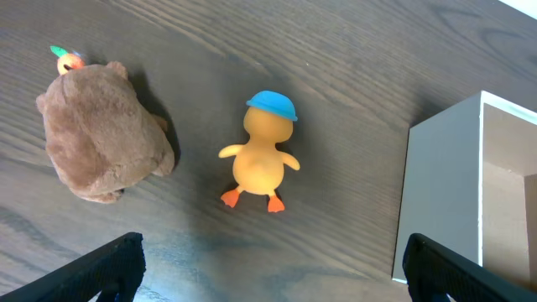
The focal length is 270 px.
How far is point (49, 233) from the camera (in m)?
0.23
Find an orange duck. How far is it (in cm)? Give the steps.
Position in the image: (263, 151)
Opposite edges: (255, 95), (261, 195)
Apparent size = √((261 - 255)² + (195 - 95)²) = 100 px
Physical size ≈ 9.7 cm
Distance from the camera = focal length · physical size / apparent size = 270 · 9.7 / 100 = 26.2 cm
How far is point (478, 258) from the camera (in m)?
0.20
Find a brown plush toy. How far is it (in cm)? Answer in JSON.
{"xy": [100, 133], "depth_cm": 19.1}
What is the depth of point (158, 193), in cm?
26.1
